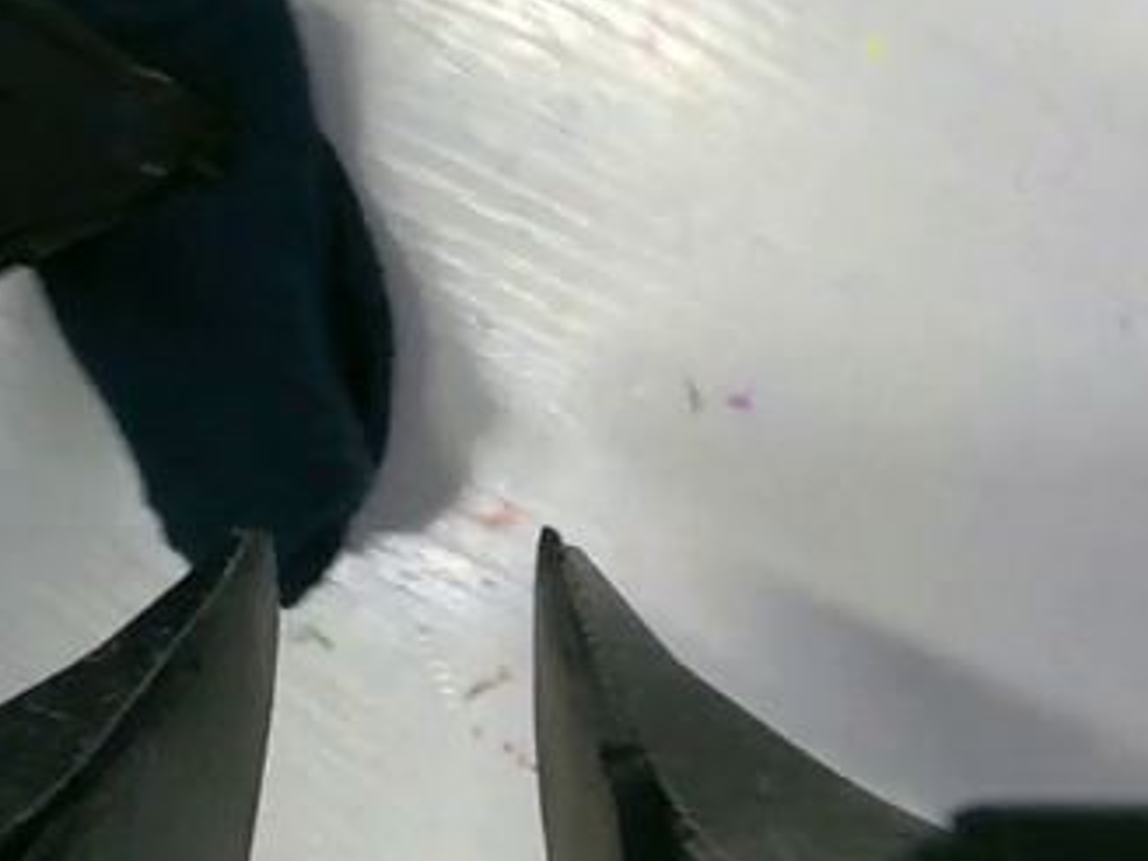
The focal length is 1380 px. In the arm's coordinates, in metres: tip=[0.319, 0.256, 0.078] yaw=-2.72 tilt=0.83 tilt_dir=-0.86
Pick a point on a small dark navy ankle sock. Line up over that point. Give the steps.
Small dark navy ankle sock: at (222, 316)
Where the gripper would land: (549, 490)
Error right in the picture ≈ -0.049 m
Error up in the picture ≈ 0.027 m
Picture right, in the arm's axes = (cos(yaw), sin(yaw)) = (cos(-2.72), sin(-2.72)) = (-0.912, -0.409)
Picture up, in the arm's axes = (-sin(yaw), cos(yaw)) = (0.409, -0.912)
Move = error right × picture right + error up × picture up = -0.049 × (-0.912, -0.409) + 0.027 × (0.409, -0.912) = (0.056, -0.005) m
Goal = tip + move = (0.319, 0.256) + (0.056, -0.005) = (0.375, 0.251) m
Distance to move = √(0.056² + (-0.005)²) = 0.056 m
Lined up already (within 0.02 m)? 0.056 ≥ 0.02, so no
